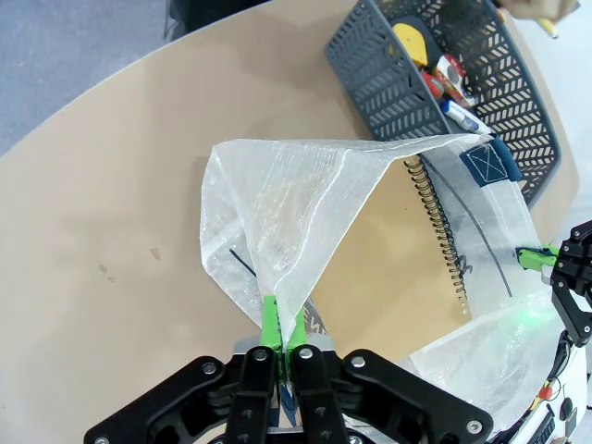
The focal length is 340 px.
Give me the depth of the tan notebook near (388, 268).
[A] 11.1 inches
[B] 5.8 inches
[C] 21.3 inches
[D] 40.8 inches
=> A
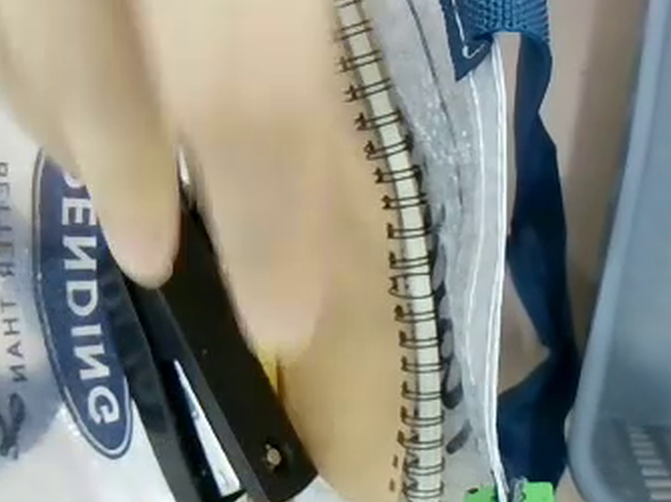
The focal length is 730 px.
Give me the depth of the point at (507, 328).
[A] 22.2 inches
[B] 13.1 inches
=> B
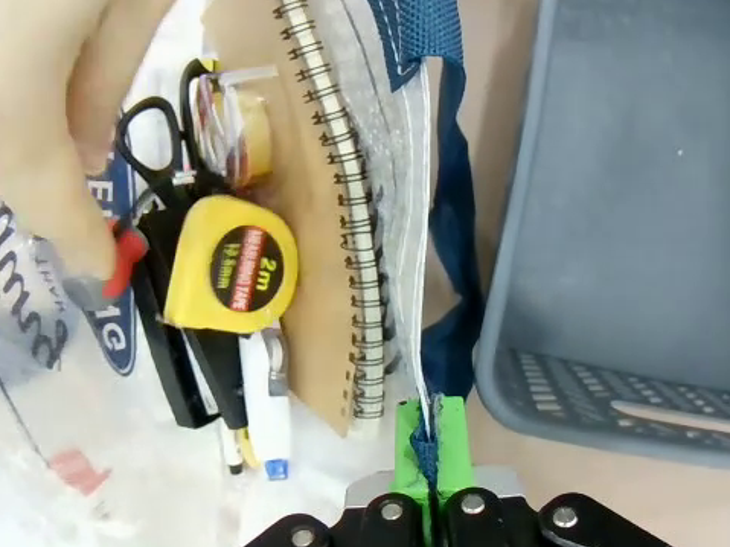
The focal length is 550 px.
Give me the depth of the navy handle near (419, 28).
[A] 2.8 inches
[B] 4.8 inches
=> B
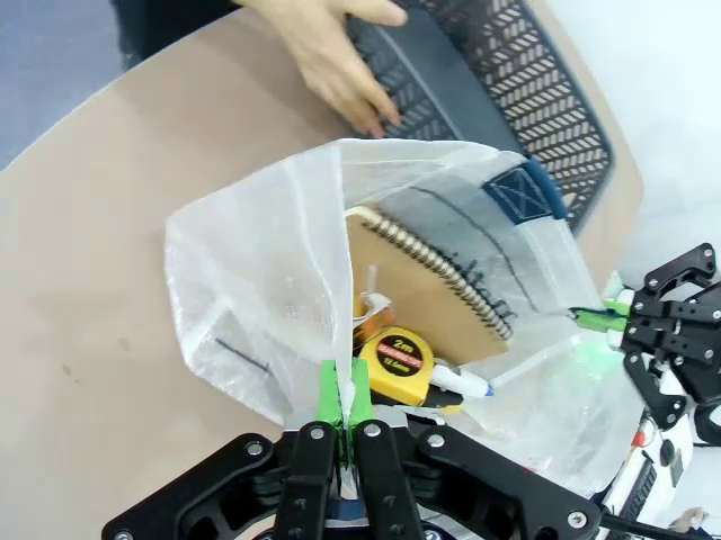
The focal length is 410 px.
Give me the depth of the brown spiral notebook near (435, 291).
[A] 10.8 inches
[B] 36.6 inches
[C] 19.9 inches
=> A
